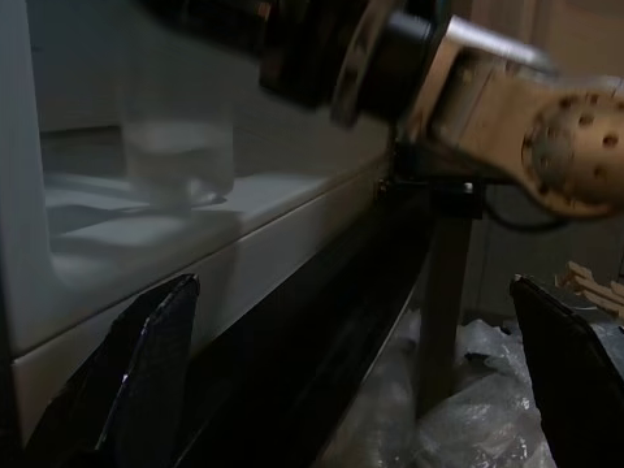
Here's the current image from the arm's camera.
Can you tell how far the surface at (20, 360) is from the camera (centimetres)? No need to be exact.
13
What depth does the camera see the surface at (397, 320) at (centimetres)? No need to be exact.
25
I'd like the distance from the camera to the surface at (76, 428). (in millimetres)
66
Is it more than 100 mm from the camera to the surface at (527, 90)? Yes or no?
Yes.
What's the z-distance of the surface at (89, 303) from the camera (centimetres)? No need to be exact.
15
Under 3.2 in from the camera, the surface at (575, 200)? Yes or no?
No.
